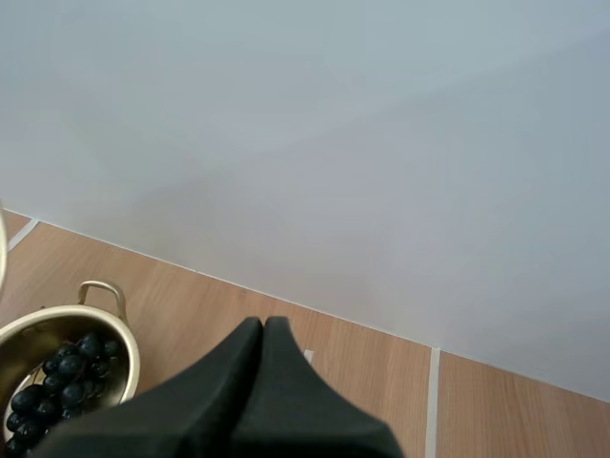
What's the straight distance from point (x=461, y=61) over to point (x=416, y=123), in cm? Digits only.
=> 5.2
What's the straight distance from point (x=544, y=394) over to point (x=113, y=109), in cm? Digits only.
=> 60.7
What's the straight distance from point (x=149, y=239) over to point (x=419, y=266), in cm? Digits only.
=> 35.7
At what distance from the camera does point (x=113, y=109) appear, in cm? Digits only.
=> 34.7
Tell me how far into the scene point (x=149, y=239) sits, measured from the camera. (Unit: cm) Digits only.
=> 50.6
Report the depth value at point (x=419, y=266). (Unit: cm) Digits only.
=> 39.0
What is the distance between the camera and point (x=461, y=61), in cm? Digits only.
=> 23.2
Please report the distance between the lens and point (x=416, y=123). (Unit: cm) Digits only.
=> 27.2
